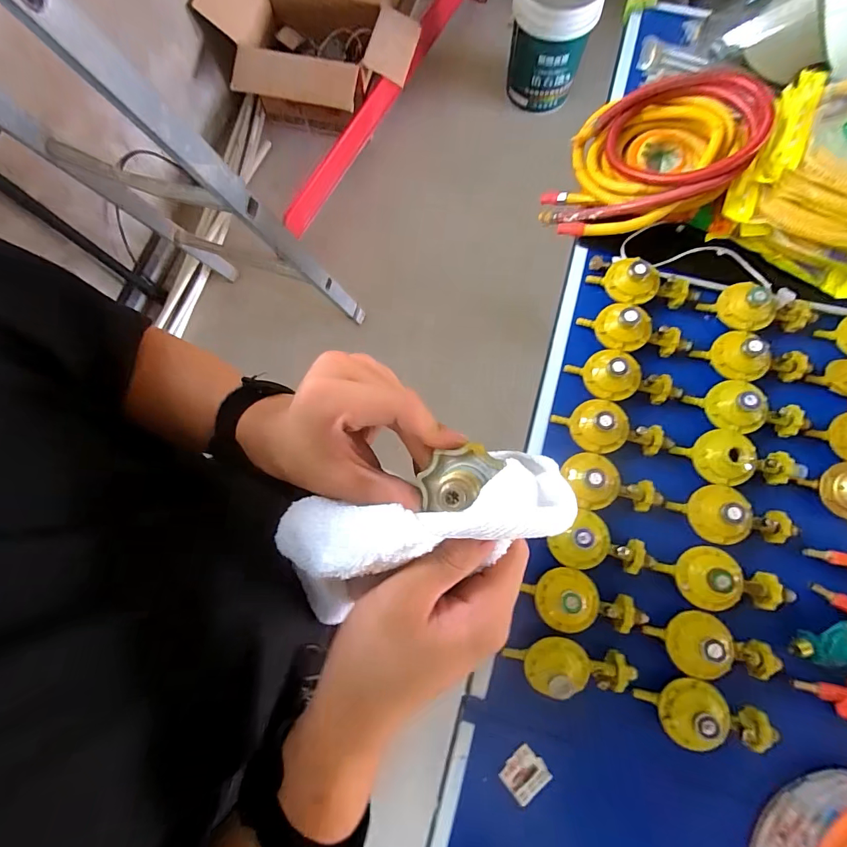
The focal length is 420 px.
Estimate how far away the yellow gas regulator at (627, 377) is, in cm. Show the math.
Edge pixels: (563, 368), (684, 392)
Real size ≈ 19.3 cm
Apparent size = √((684 - 563)² + (392 - 368)²) = 123 px
Depth = focal length × real size / apparent size = 420 × 19.3 / 123 = 65.9 cm
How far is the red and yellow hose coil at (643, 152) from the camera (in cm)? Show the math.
Edge pixels: (540, 197), (766, 140)
Real size ≈ 40.1 cm
Apparent size = √((766 - 540)² + (197 - 140)²) = 233 px
Depth = focal length × real size / apparent size = 420 × 40.1 / 233 = 72.3 cm
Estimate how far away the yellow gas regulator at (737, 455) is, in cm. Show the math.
Edge pixels: (667, 450), (806, 468)
Real size ≈ 21.0 cm
Apparent size = √((806 - 667)² + (468 - 450)²) = 140 px
Depth = focal length × real size / apparent size = 420 × 21.0 / 140 = 63.0 cm
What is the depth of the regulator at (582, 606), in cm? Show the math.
Edge pixels: (521, 588), (648, 620)
Real size ≈ 18.0 cm
Apparent size = √((648 - 521)² + (620 - 588)²) = 131 px
Depth = focal length × real size / apparent size = 420 × 18.0 / 131 = 57.7 cm
